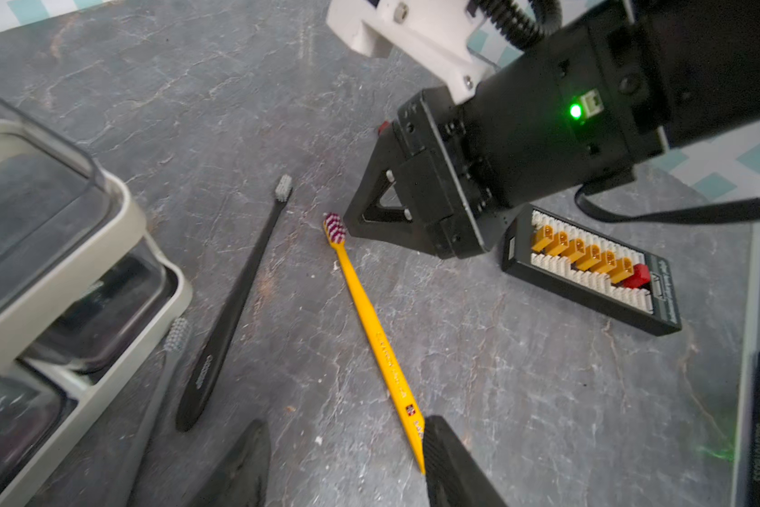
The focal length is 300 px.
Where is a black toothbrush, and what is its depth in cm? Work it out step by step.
Position in the image: (206, 369)
Opposite edges: (182, 431), (283, 175)
Apparent span = sqrt((283 - 182)^2 + (431 - 175)^2) = 275 px
True span: about 18.2 cm
Depth = focal length * true span / apparent span = 300 * 18.2 / 275 = 19.9 cm
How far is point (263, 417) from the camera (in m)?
0.187
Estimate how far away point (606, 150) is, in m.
0.112
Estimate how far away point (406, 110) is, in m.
0.136
